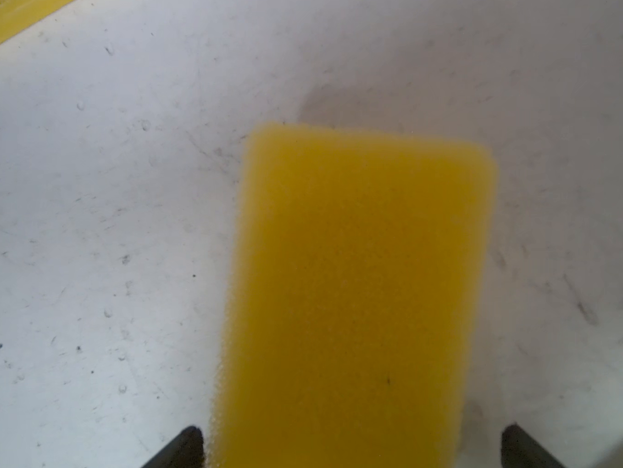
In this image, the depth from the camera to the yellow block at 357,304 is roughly 8 centimeters.
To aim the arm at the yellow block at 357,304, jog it 0 centimeters to the right and 4 centimeters up.
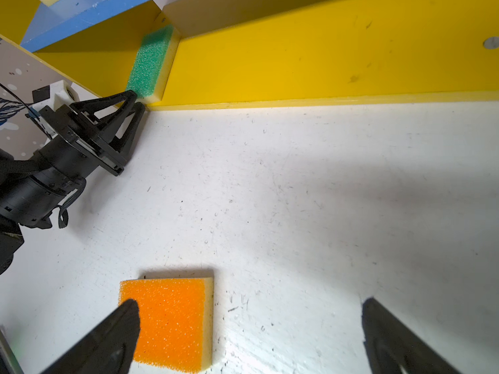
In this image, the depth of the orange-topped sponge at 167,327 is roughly 21 centimeters.
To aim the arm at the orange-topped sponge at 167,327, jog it 8 centimeters to the left and 12 centimeters down.
